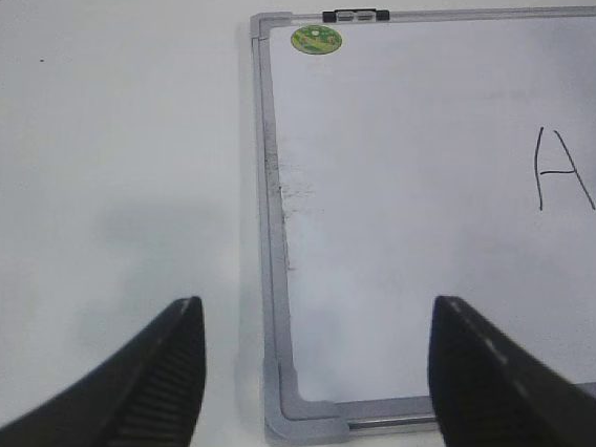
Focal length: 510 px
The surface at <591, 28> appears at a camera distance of 532 mm.
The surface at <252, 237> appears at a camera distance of 380 mm.
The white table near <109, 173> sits 420 mm from the camera.
